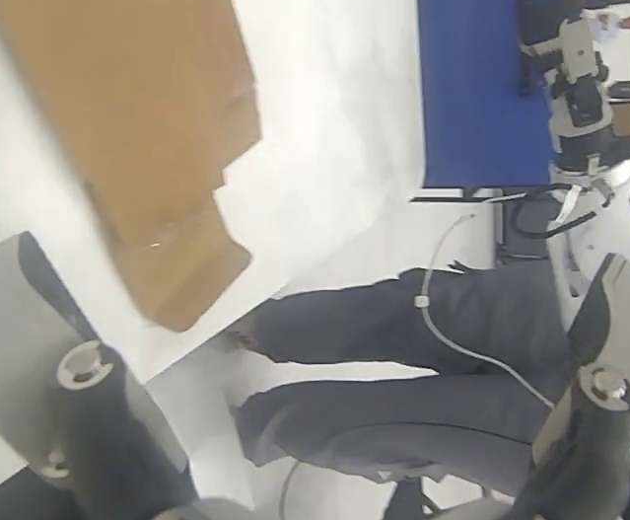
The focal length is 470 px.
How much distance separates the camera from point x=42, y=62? 0.199 metres
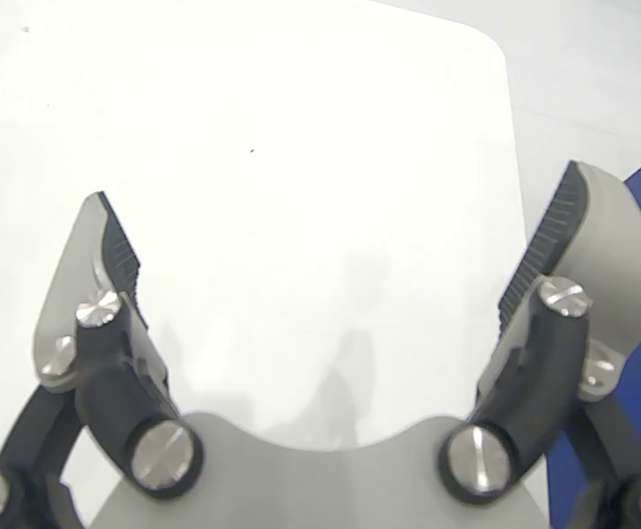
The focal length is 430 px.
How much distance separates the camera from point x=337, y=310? 0.298 metres
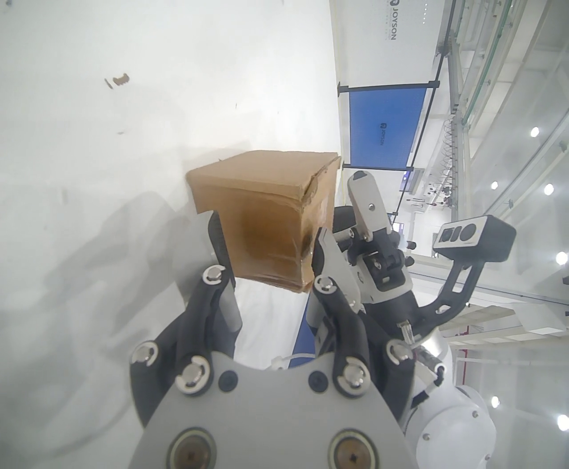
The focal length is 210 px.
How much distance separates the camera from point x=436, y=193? 5.437 metres
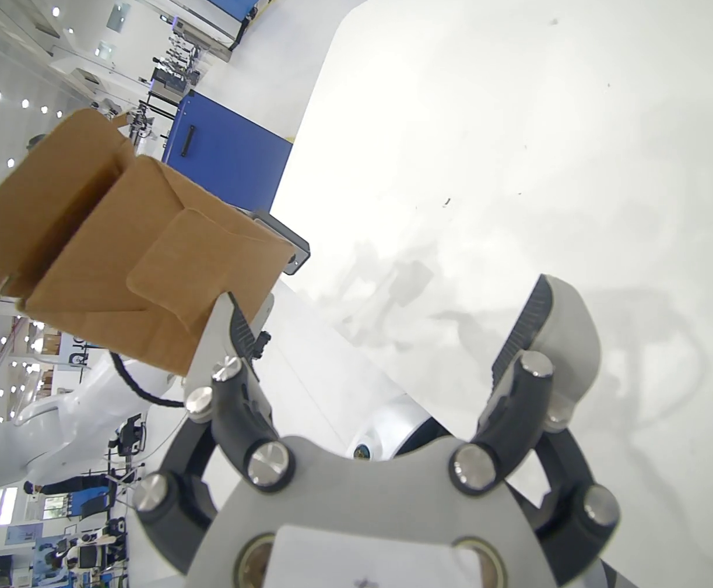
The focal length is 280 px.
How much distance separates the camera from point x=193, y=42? 4.339 metres
